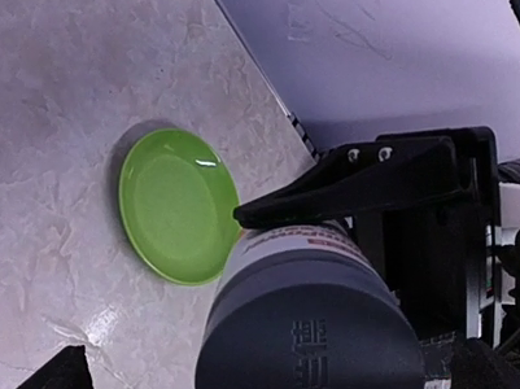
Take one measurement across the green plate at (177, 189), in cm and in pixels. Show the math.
True span ≈ 14.7 cm
Opposite edges: (175, 130), (182, 282)
Span in pixels = √((182 - 175)² + (282 - 130)²) = 152 px
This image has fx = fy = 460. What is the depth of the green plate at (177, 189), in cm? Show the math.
Distance = focal length · true span / span in pixels = 460 · 14.7 / 152 = 44.5 cm
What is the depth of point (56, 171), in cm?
34.3
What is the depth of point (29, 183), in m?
0.321
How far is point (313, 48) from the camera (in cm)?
67.7
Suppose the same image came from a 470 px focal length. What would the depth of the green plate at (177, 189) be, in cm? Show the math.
Distance = focal length · true span / span in pixels = 470 · 14.7 / 152 = 45.5 cm
